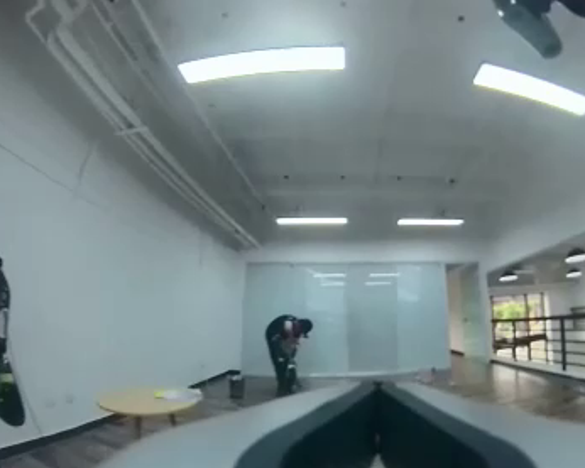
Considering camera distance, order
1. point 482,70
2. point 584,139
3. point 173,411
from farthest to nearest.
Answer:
point 584,139 → point 482,70 → point 173,411

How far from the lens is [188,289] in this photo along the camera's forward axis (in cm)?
362.1

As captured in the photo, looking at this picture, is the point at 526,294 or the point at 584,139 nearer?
the point at 584,139

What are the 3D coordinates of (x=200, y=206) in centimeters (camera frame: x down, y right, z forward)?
(-36.2, -122.2, 351.7)

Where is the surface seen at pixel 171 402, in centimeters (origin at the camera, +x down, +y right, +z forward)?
(75.8, -61.4, 107.6)

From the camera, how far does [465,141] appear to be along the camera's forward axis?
115.82 inches

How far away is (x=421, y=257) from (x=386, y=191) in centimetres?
156.4

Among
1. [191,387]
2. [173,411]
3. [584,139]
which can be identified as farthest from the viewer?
[191,387]

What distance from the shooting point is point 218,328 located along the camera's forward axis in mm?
4207

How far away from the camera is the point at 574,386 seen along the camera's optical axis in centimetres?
149.5

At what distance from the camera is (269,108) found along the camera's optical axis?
301.6 cm

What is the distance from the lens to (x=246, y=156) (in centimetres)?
392.5

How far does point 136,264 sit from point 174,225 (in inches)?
32.81

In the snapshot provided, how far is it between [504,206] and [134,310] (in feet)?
19.062

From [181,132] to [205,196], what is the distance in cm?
85.2

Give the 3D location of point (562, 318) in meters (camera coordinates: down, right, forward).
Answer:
(1.139, 3.677, 2.156)

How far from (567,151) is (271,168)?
4390mm

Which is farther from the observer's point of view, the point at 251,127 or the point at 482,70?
the point at 251,127

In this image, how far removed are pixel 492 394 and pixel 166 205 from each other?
15.356ft

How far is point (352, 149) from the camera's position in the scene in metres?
3.556

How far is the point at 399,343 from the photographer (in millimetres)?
4092

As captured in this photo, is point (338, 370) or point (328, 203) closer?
point (338, 370)

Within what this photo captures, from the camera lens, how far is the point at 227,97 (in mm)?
2873
